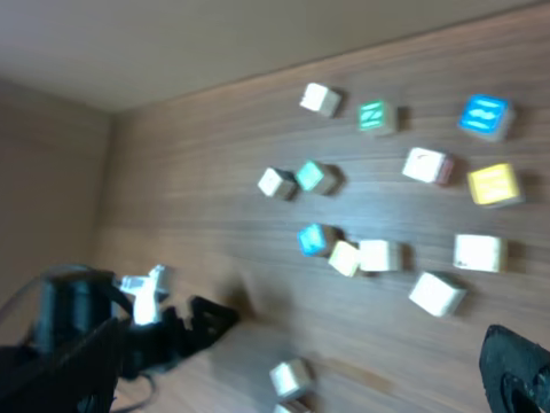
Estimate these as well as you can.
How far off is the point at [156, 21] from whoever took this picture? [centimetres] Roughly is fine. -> 47 centimetres
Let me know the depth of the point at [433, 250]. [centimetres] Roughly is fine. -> 36 centimetres
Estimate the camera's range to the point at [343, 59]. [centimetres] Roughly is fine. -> 47 centimetres
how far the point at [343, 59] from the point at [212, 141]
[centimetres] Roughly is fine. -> 27 centimetres
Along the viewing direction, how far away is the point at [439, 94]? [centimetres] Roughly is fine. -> 37 centimetres
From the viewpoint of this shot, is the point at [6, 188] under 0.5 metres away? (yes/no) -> no
